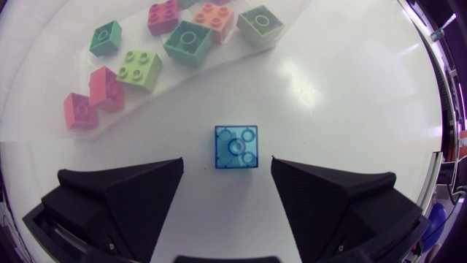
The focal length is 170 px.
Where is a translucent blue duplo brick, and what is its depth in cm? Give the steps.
Location: (236, 147)
Edges: (214, 147), (257, 147)
Size in pixels = 257 - 214 = 43 px
Physical size ≈ 3.1 cm
Distance from the camera = focal length · physical size / size in pixels = 170 · 3.1 / 43 = 12.3 cm
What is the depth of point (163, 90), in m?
0.140
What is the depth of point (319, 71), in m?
0.149
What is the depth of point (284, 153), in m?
0.135
